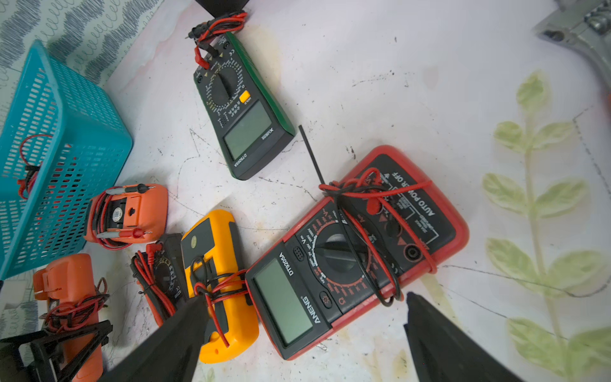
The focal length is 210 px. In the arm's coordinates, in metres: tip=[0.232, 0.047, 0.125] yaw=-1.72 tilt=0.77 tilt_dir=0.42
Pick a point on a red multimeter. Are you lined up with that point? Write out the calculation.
Red multimeter: pixel (310, 289)
Going straight down, the gripper lands at: (351, 273)
Offset right in the image ~ -0.035 m
Offset up in the image ~ -0.015 m
Image right, in the arm's axes = (cos(yaw), sin(yaw)) = (cos(-1.72), sin(-1.72)) = (-0.149, -0.989)
Image up, in the arm's axes = (-sin(yaw), cos(yaw)) = (0.989, -0.149)
Move = offset right * image right + offset up * image up = -0.035 * (-0.149, -0.989) + (-0.015) * (0.989, -0.149) = (-0.010, 0.037) m
Goal = tip + move = (0.232, 0.047) + (-0.010, 0.037) = (0.222, 0.084) m
Distance to move = sqrt((-0.010)**2 + 0.037**2) = 0.038 m
Lined up (within 0.02 m)? 0.038 >= 0.02, so no
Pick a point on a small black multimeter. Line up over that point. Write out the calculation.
Small black multimeter: pixel (253, 126)
Going straight down, the gripper lands at: (351, 273)
Offset right in the image ~ -0.106 m
Offset up in the image ~ 0.134 m
Image right, in the arm's axes = (cos(yaw), sin(yaw)) = (cos(-1.72), sin(-1.72)) = (-0.149, -0.989)
Image up, in the arm's axes = (-sin(yaw), cos(yaw)) = (0.989, -0.149)
Move = offset right * image right + offset up * image up = -0.106 * (-0.149, -0.989) + 0.134 * (0.989, -0.149) = (0.148, 0.085) m
Goal = tip + move = (0.232, 0.047) + (0.148, 0.085) = (0.380, 0.132) m
Distance to move = sqrt(0.148**2 + 0.085**2) = 0.171 m
Lined up before moving (within 0.02 m)? 0.171 >= 0.02, so no
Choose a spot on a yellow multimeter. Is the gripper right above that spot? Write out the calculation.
Yellow multimeter: pixel (211, 245)
Going straight down, the gripper lands at: (351, 273)
Offset right in the image ~ -0.154 m
Offset up in the image ~ 0.012 m
Image right, in the arm's axes = (cos(yaw), sin(yaw)) = (cos(-1.72), sin(-1.72)) = (-0.149, -0.989)
Image up, in the arm's axes = (-sin(yaw), cos(yaw)) = (0.989, -0.149)
Move = offset right * image right + offset up * image up = -0.154 * (-0.149, -0.989) + 0.012 * (0.989, -0.149) = (0.035, 0.151) m
Goal = tip + move = (0.232, 0.047) + (0.035, 0.151) = (0.267, 0.198) m
Distance to move = sqrt(0.035**2 + 0.151**2) = 0.155 m
Lined up (within 0.02 m)? 0.155 >= 0.02, so no
